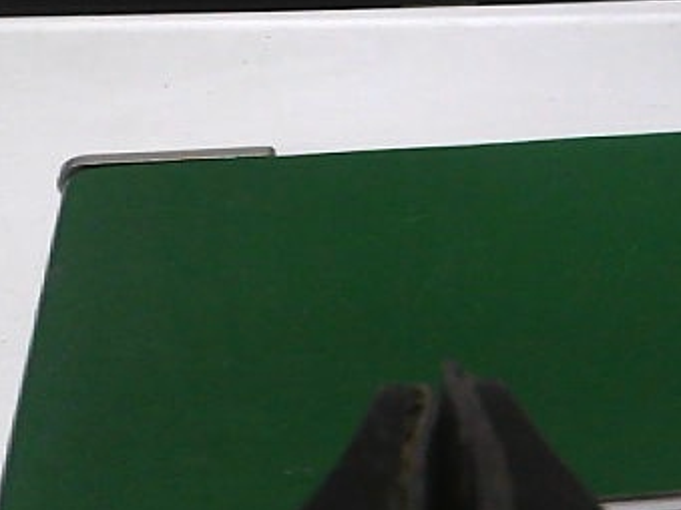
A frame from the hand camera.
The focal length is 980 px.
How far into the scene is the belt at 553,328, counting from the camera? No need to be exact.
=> Depth: 32 cm.
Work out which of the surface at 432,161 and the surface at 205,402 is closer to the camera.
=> The surface at 205,402, I think.
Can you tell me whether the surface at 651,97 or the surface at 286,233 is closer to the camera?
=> The surface at 286,233, I think.
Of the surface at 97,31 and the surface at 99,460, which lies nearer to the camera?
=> the surface at 99,460
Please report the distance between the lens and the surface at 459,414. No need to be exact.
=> 11 cm, roughly.
